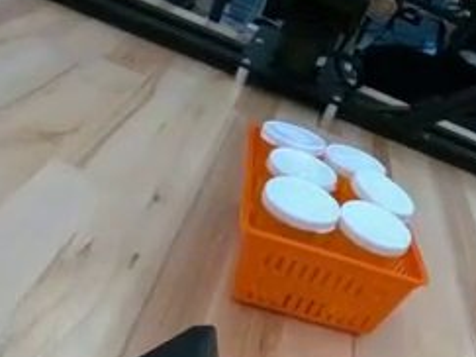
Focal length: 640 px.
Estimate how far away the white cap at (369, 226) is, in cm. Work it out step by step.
Physical size ≈ 4.4 cm
Edge pixels: (341, 212), (409, 246)
Size in pixels = √((409 − 341)² + (246 − 212)²) = 76 px
Depth = focal length × physical size ÷ size in pixels = 640 × 4.4 ÷ 76 = 37.1 cm
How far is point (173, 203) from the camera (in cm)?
44.1
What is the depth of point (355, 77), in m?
0.739
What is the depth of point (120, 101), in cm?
54.4
